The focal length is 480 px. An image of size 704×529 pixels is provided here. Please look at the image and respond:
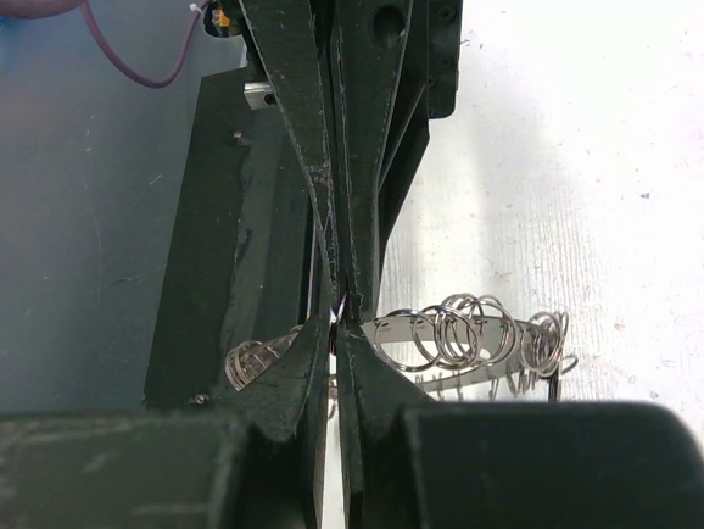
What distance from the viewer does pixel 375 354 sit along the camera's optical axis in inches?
4.30

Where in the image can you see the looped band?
(480,333)

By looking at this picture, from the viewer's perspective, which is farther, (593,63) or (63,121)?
(63,121)

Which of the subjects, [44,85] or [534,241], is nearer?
[534,241]

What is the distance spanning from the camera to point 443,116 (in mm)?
180

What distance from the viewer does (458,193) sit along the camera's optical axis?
14.42 inches

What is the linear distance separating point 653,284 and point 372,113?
263 mm

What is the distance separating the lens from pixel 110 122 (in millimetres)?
521

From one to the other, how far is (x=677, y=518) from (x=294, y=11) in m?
0.122

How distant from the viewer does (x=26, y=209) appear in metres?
0.510

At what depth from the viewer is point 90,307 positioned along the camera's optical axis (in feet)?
1.422

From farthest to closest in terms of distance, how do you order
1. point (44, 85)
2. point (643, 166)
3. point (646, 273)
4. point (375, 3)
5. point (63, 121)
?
point (44, 85), point (63, 121), point (643, 166), point (646, 273), point (375, 3)

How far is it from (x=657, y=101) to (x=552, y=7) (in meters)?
0.124

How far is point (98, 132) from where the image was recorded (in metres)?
0.520

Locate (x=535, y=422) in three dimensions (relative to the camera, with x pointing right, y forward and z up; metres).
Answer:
(0.013, 0.033, -0.011)

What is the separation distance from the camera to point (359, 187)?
130 mm

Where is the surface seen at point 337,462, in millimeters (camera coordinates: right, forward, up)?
(-9, 321, -133)

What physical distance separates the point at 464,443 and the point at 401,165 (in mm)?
144
